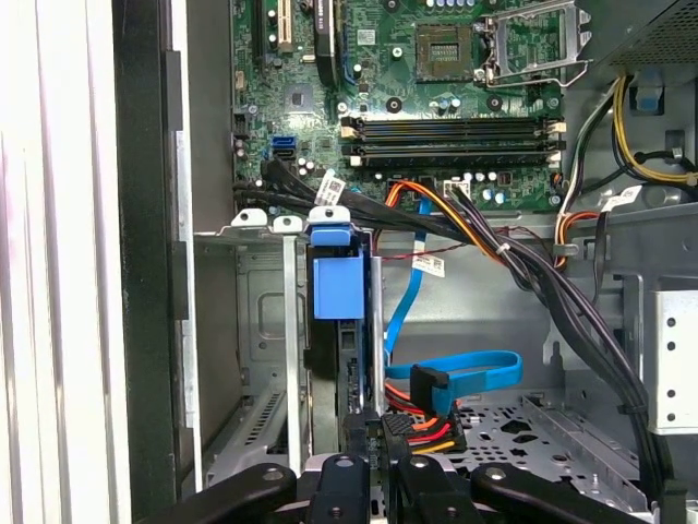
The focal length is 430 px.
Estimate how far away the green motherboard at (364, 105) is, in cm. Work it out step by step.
Actual size: about 24.4 cm
Edges: (235, 105), (561, 105)
Apparent size = 561 - 235 = 326 px
Depth = focal length * actual size / apparent size = 430 * 24.4 / 326 = 32.2 cm
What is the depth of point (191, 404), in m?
0.177
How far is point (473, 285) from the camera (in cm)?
34.4
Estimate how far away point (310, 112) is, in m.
0.323
